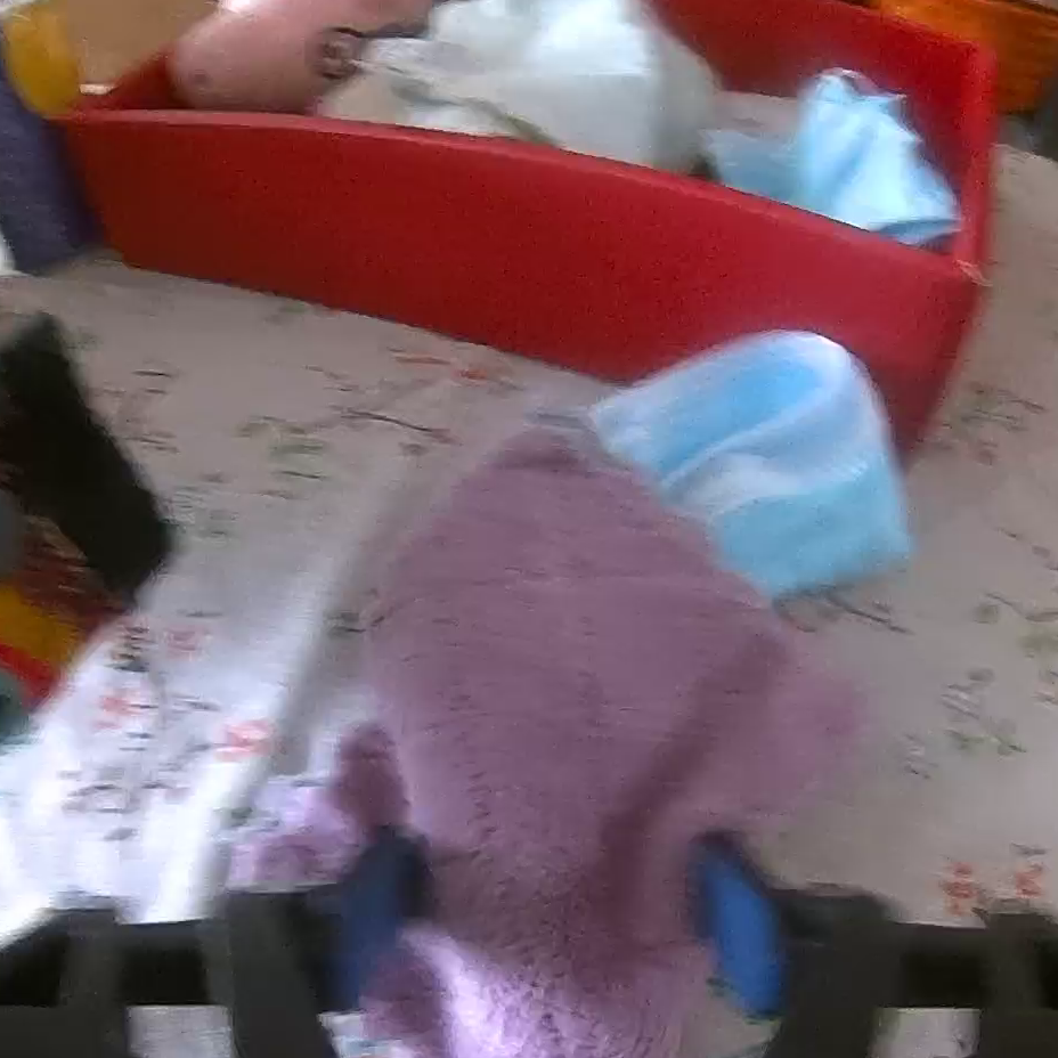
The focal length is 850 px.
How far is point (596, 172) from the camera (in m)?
0.17
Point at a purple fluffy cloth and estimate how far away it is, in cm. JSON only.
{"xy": [588, 700], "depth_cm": 13.3}
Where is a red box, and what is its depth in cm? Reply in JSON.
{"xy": [583, 262], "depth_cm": 18.9}
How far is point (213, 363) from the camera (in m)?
0.23
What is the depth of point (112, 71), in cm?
56.6
